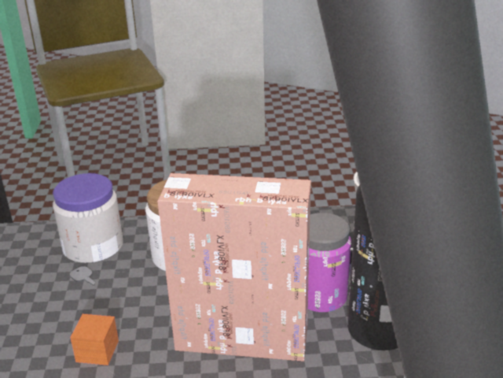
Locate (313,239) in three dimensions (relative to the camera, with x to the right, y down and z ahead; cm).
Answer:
(7.0, 5.8, 77.5)

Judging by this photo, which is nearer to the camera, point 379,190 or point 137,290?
point 379,190

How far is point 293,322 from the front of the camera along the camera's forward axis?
0.734 metres

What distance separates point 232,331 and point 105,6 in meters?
2.268

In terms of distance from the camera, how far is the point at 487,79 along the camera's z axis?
3.236 meters

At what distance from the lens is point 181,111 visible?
2.986 metres

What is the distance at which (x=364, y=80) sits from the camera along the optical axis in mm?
317

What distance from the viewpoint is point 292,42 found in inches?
139.29

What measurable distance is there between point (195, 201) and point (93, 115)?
286.3 centimetres

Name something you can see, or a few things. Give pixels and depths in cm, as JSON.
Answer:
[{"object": "jar", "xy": [87, 217], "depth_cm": 88.0}]

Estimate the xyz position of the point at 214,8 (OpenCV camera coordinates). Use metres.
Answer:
(-0.151, -0.730, 2.754)

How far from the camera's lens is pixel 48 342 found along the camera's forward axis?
799 millimetres

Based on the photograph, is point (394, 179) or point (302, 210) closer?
point (394, 179)

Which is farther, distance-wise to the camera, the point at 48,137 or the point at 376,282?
the point at 48,137

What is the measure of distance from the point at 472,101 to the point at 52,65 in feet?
8.625

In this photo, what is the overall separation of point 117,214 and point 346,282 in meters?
0.323

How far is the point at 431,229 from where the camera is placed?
34.5 cm

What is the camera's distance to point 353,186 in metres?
2.778
